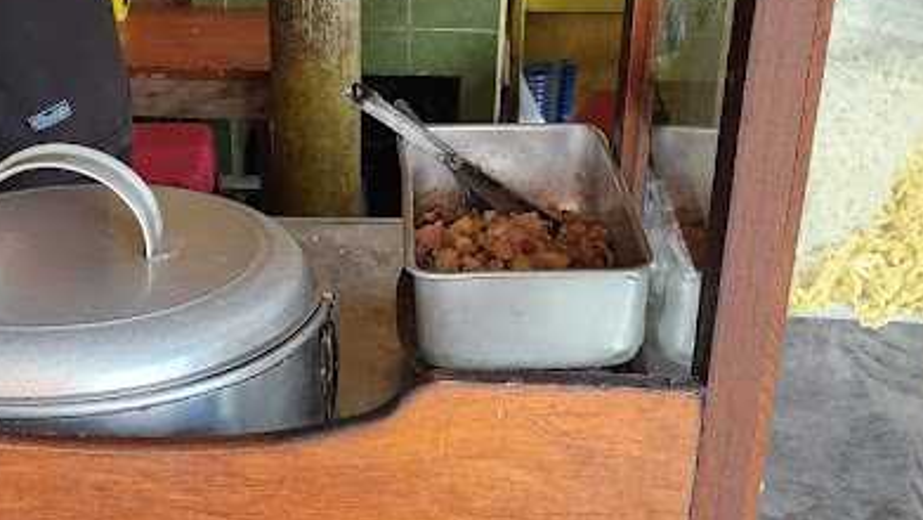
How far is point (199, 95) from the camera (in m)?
4.15
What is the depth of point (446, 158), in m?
1.39
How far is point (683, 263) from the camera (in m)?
1.19
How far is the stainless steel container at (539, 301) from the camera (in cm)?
110.4
